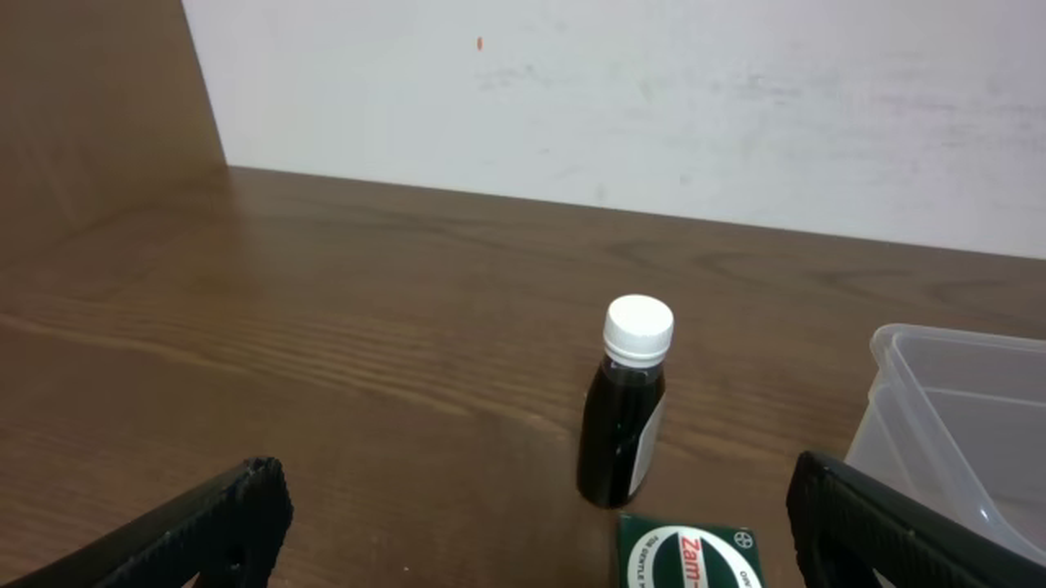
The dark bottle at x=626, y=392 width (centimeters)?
roughly 3.5 centimeters
